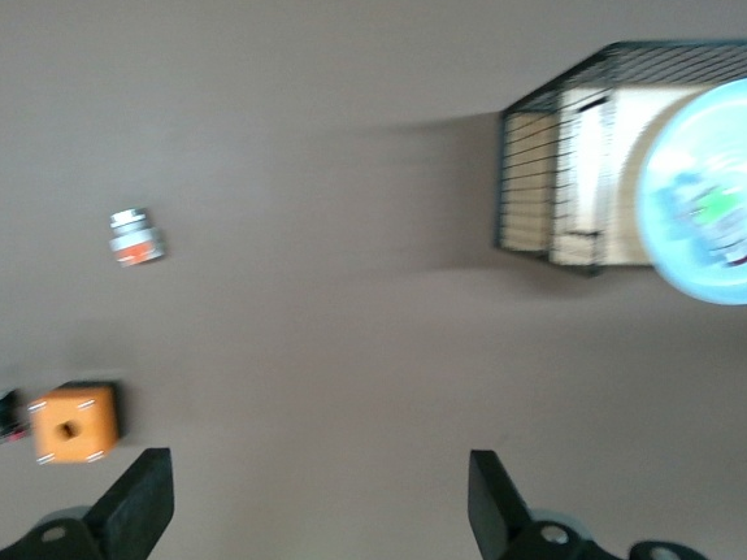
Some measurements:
The plate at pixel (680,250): left or right of the hand? right
how far is the plate in front of gripper along the direction its pointing
(in millimetres) Roughly is fine. Number only. 273
